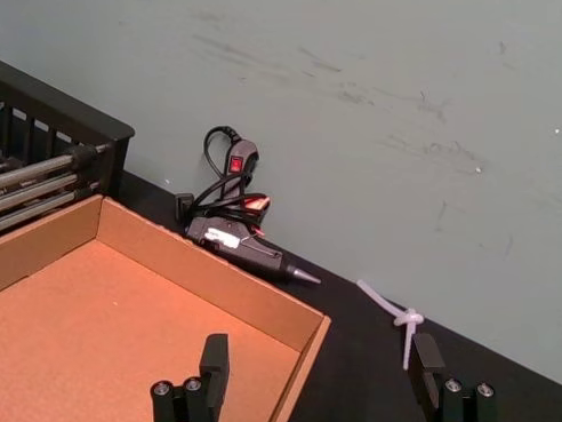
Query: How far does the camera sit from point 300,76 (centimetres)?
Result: About 38.2 cm from the camera.
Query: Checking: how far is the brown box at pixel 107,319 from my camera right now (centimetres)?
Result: Roughly 30.6 cm from the viewpoint.
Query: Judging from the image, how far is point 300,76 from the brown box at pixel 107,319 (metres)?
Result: Around 0.242 m, point to point.
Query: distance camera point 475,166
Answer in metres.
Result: The depth is 0.356 m.
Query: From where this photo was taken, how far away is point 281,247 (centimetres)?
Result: Estimated at 45.2 cm.
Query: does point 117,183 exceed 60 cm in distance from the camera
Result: no
